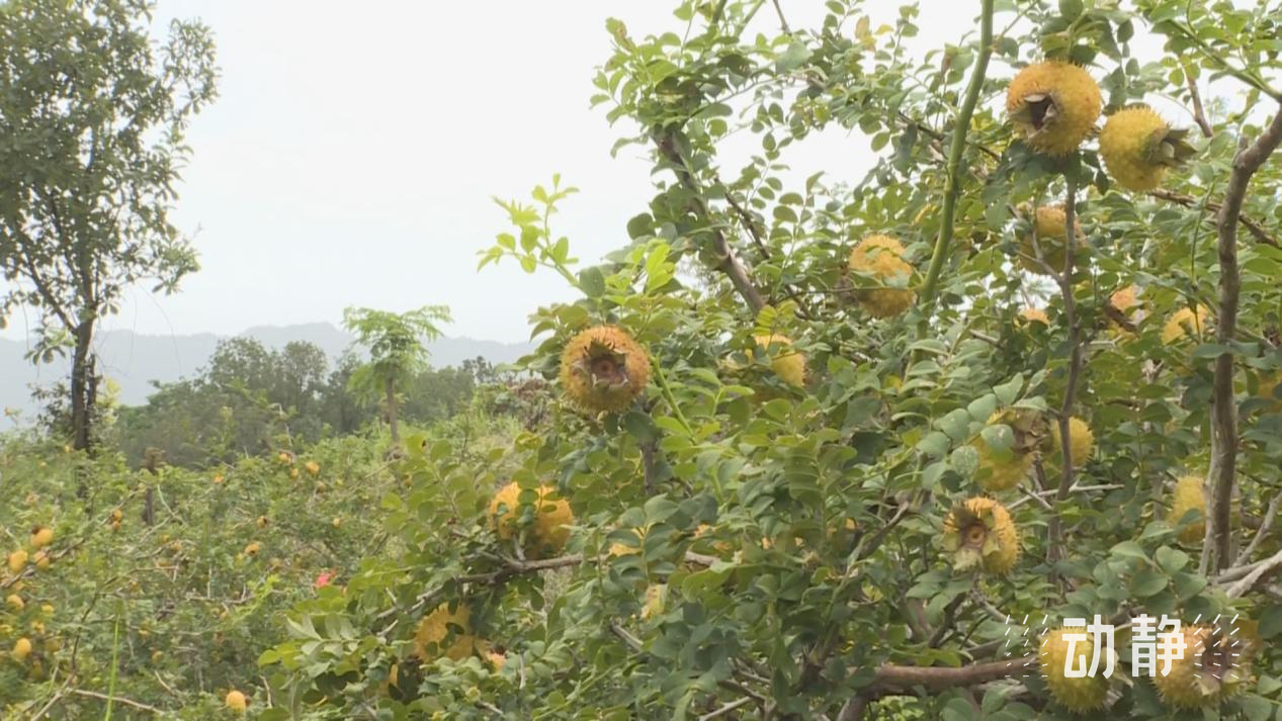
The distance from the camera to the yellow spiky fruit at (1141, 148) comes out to 0.580 m.
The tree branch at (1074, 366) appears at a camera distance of 0.621 m.
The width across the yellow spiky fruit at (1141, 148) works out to 0.034 m.
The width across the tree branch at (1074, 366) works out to 0.005 m.
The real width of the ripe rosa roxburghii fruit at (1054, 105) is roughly 0.037 m.
